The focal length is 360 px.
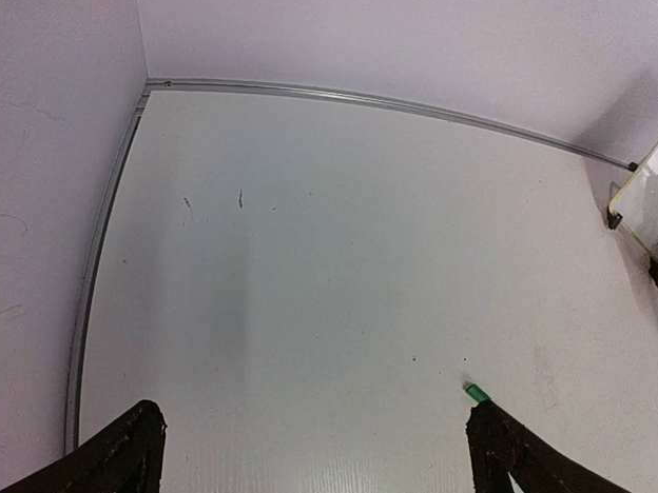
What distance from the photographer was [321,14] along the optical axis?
42.7cm

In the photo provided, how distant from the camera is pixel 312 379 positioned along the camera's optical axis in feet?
1.11

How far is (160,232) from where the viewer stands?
371mm

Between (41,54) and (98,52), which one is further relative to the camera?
(98,52)

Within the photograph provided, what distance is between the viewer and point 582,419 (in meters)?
0.37

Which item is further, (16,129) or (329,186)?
(329,186)

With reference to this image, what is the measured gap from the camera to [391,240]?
0.42m

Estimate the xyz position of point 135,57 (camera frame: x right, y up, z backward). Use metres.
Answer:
(-0.276, 0.271, -0.413)

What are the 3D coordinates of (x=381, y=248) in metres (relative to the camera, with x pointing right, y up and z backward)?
(0.061, -0.002, -0.418)

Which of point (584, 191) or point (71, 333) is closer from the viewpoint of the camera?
point (71, 333)

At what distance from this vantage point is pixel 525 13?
0.41 metres

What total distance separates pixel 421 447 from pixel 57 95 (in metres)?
0.50

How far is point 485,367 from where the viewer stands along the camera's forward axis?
376 mm

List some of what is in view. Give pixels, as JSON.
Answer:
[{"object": "whiteboard", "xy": [650, 205]}]

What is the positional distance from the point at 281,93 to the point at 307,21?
0.388 ft

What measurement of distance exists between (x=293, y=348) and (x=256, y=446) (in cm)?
10.5

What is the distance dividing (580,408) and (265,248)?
469 mm

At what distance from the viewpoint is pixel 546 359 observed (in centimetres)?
39.5
